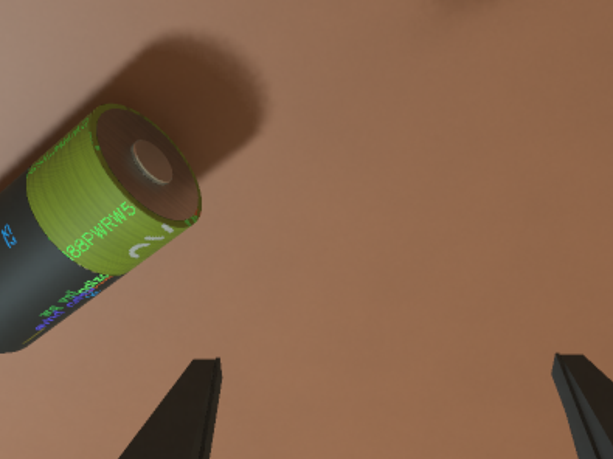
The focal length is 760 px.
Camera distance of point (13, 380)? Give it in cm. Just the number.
23.9

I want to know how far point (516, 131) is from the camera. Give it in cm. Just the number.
18.7

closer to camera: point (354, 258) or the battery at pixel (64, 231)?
battery at pixel (64, 231)

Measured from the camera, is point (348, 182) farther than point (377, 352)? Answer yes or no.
no

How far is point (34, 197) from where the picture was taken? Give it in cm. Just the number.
16.5

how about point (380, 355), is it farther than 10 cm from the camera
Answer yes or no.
yes

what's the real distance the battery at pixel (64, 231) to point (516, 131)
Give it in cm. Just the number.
10.9

